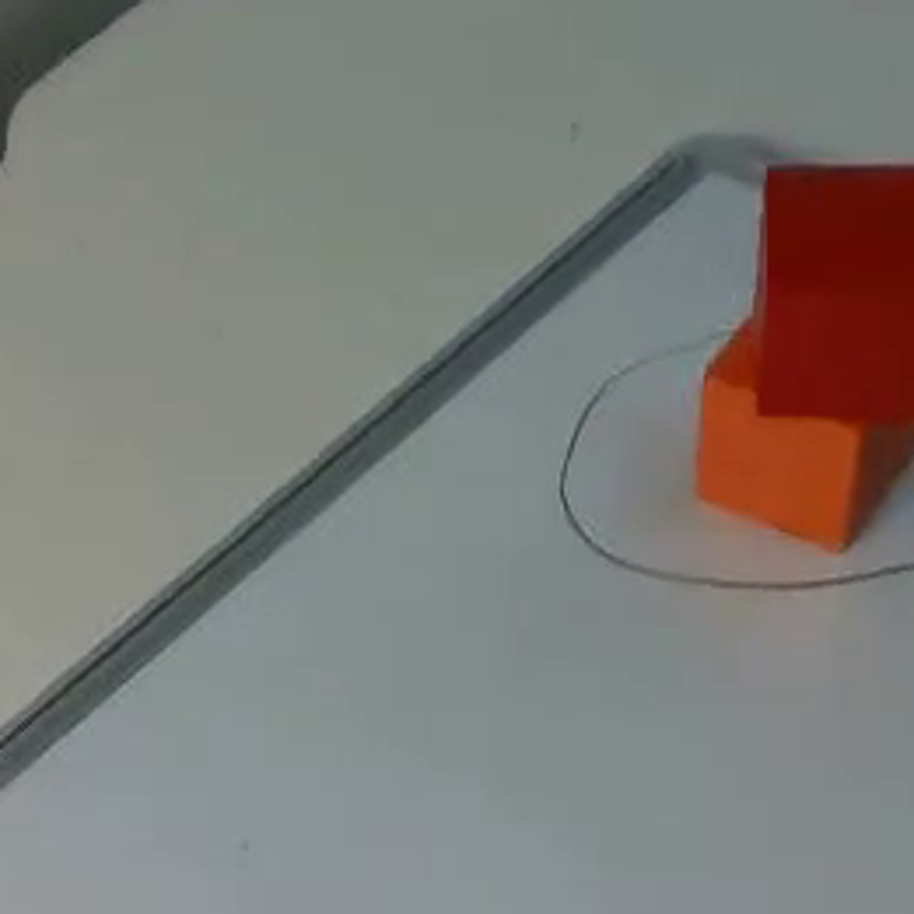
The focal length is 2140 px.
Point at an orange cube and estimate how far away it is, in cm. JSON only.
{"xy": [803, 474], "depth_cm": 62.8}
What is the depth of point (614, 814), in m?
0.594
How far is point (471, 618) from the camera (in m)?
0.645
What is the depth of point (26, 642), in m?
0.668
